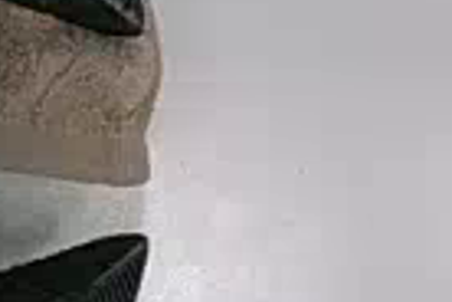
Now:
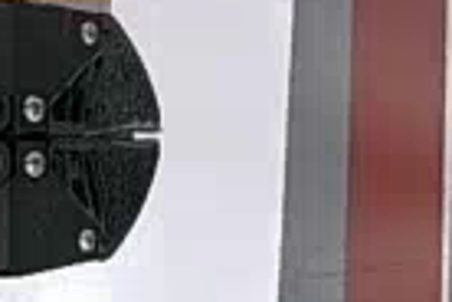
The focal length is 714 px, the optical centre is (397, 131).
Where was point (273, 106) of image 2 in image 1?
out of view
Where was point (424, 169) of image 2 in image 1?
out of view
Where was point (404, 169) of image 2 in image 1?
out of view
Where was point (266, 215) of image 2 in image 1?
out of view
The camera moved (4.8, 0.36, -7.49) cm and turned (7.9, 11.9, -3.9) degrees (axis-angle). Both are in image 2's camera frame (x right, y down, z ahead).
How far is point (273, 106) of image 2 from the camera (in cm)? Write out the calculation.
Match in image 1: out of view, so can't triangulate
Estimated depth ≈ 47.0 cm
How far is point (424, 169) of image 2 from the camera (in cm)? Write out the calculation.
Match in image 1: out of view, so can't triangulate
Estimated depth ≈ 283.2 cm
